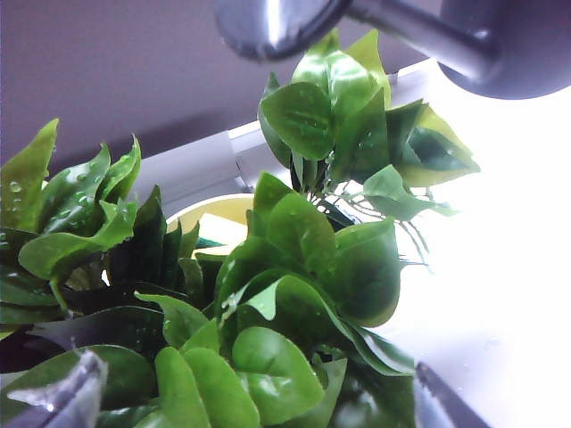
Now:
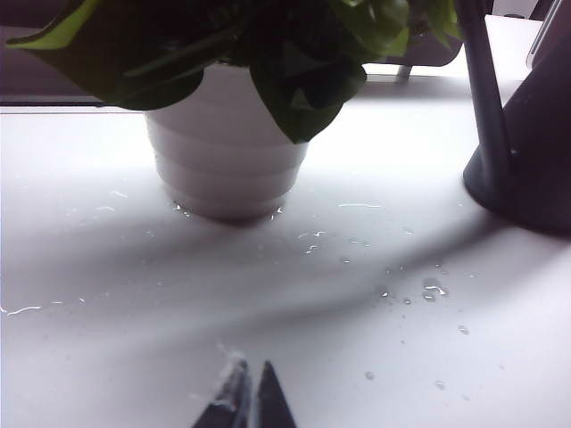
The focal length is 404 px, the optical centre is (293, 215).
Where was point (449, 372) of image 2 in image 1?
out of view
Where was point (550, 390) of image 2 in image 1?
out of view
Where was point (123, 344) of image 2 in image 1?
out of view
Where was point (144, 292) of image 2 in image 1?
out of view
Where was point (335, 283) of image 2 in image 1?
out of view
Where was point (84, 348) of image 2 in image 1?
out of view
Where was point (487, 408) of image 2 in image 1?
out of view
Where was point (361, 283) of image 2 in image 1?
out of view
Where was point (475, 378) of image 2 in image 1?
out of view
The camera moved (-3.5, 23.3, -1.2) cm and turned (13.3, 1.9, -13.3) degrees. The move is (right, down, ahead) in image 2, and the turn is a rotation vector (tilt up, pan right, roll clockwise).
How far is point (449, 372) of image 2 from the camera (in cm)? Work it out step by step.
Match in image 1: out of view, so can't triangulate
Depth ≈ 25.2 cm
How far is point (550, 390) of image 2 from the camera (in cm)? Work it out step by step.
Match in image 1: out of view, so can't triangulate
Depth ≈ 25.2 cm
